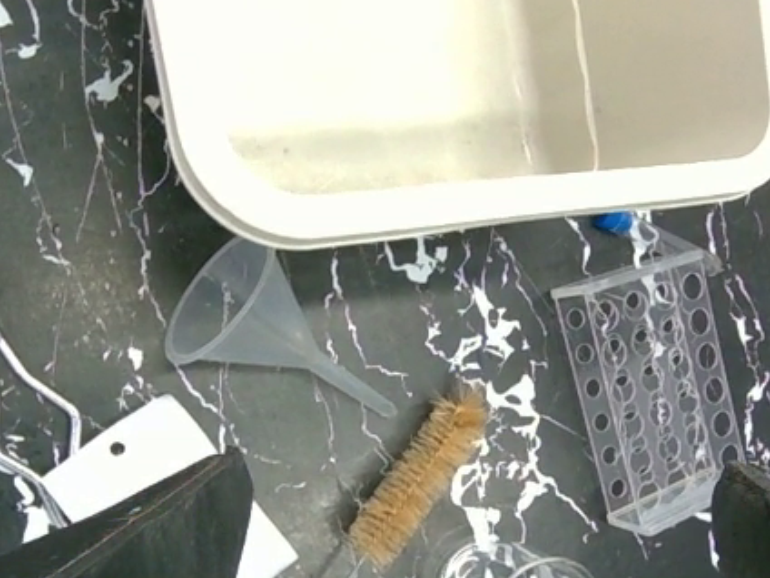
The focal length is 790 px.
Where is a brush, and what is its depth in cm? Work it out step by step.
Pixel: (418, 475)
Edge pixels: (365, 556), (479, 390)
Apparent size = √((479 − 365)² + (556 − 390)²) = 201 px
Real size ≈ 9.2 cm
Depth = focal length × real size / apparent size = 790 × 9.2 / 201 = 36.2 cm
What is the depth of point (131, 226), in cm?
32.2
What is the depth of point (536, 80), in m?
0.39
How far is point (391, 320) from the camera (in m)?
0.37
